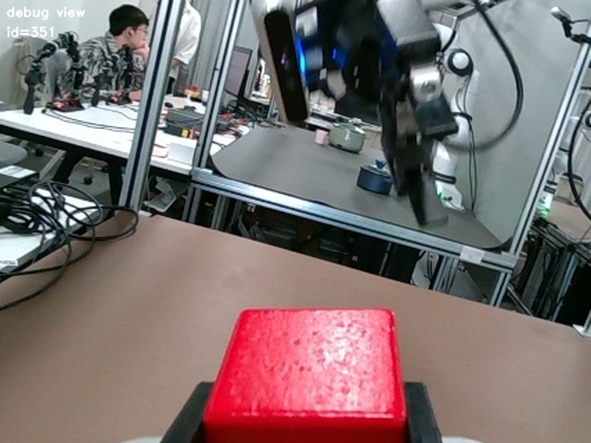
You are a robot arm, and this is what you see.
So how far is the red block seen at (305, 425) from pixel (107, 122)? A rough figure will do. 88in
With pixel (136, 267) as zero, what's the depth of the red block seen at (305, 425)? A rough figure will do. -34in
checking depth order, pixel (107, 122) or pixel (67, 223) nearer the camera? Pixel (67, 223)
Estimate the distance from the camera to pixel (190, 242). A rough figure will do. 46in
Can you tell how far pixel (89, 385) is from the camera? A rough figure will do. 25in
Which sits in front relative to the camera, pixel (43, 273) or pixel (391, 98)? Pixel (391, 98)
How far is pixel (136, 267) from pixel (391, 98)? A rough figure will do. 29in
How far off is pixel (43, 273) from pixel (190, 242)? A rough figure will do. 13in
